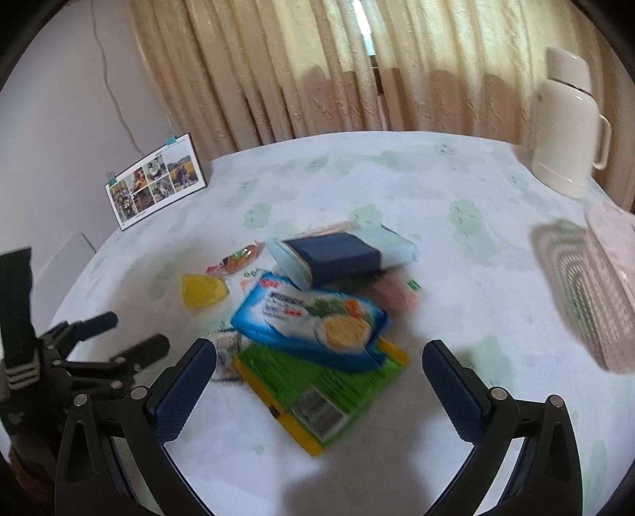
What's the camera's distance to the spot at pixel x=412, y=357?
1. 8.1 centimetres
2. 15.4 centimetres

2

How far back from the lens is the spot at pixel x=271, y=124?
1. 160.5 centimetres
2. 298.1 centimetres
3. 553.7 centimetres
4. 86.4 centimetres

4

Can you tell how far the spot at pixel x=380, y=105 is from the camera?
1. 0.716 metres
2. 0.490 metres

1

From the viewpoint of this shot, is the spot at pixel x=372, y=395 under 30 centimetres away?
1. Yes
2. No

1

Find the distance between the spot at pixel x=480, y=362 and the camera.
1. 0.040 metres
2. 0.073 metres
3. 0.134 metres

3

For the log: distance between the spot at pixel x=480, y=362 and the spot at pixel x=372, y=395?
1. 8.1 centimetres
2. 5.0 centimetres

1

